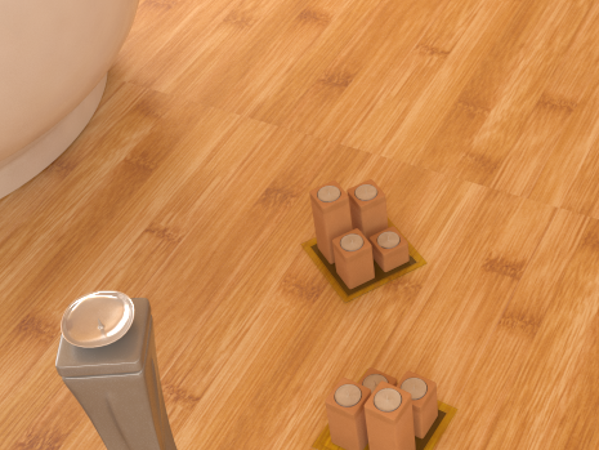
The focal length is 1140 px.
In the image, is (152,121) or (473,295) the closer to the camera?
(473,295)

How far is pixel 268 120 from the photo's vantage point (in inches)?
78.2

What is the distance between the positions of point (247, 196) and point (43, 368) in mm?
420

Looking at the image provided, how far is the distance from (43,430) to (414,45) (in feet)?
3.16

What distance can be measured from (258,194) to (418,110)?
0.32 meters

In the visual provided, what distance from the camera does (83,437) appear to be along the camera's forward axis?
5.15ft

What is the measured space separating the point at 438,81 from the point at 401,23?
0.63ft

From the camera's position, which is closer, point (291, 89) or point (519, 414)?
point (519, 414)

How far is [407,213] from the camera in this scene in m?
1.79

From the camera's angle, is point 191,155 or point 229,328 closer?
point 229,328

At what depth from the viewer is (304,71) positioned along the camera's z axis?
6.80ft

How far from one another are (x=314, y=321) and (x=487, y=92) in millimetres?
574

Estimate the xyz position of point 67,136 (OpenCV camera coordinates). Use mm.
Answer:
(-395, -153, 1982)

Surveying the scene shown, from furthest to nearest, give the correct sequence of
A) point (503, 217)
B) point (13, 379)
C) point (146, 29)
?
point (146, 29)
point (503, 217)
point (13, 379)

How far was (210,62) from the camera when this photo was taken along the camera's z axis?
212 cm

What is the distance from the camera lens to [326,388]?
1.58 meters

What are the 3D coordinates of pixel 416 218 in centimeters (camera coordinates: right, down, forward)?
(18, -1, 178)

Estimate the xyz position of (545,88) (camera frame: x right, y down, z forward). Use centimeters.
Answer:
(43, -24, 196)

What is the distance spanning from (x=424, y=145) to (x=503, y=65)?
0.25 m

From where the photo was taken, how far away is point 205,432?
61.1 inches

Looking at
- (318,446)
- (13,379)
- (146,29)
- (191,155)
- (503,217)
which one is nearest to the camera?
(318,446)

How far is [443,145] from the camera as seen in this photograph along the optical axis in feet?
6.21

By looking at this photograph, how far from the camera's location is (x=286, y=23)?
2183mm
